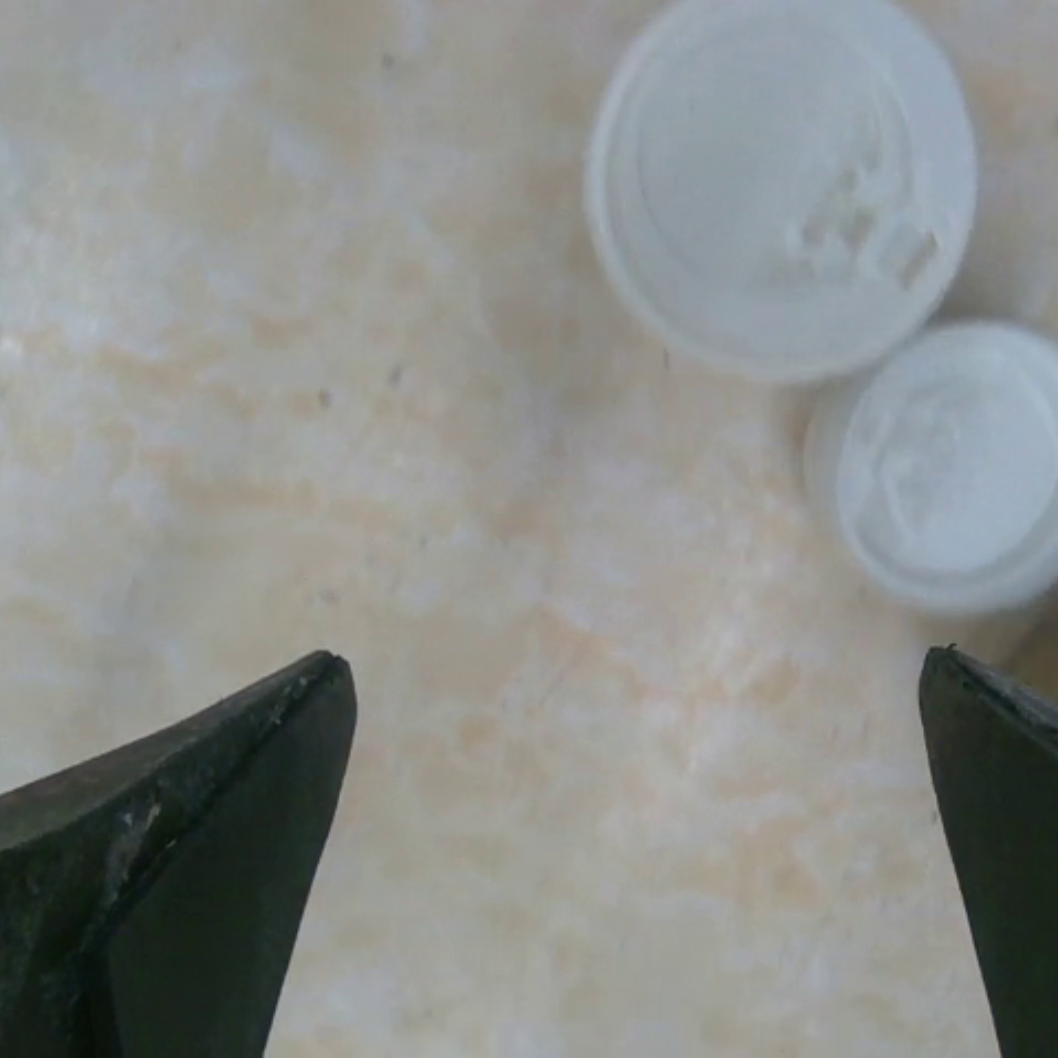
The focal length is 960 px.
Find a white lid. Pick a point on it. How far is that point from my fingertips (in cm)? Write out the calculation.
Where the fingertips would meet: at (636, 667), depth: about 14.9 cm
White lid: at (781, 177), depth: about 20.9 cm
Forward = object depth - fingertip depth = 20.9 - 14.9 = 6.0 cm
Right of the fingertips: about 3.0 cm
Down from the fingertips: about -9.9 cm
Distance = sqrt(forward^2 + right^2 + down^2) = sqrt(6.0^2 + 3.0^2 + (-9.9)^2) = 12.0 cm
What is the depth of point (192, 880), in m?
0.10
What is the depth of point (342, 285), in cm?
31.4
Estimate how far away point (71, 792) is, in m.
0.09
